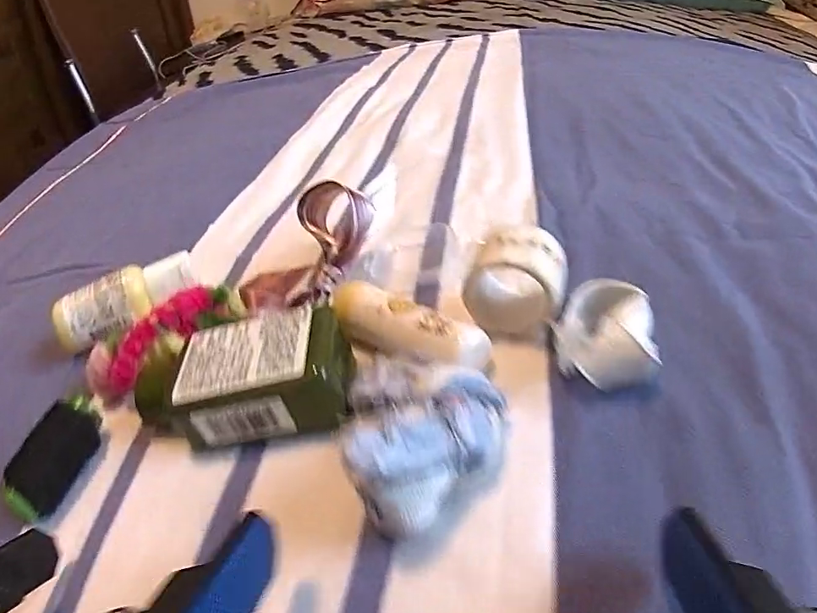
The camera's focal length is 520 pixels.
Set the gripper width for the white bandage roll at (518, 273): how wide is it?
a: 2 cm
b: 3 cm

b: 3 cm

Distance of the white bandage roll at (518, 273) relative to the small yellow bottle at (101, 308)?
a: 20 cm
b: 10 cm
c: 7 cm
d: 14 cm

a: 20 cm

Compute the depth of the small yellow bottle at (101, 308) in camera coordinates.
a: 12 cm
b: 7 cm
c: 21 cm

c: 21 cm

Find the depth of the white bandage roll at (518, 273).
a: 10 cm
b: 17 cm

b: 17 cm

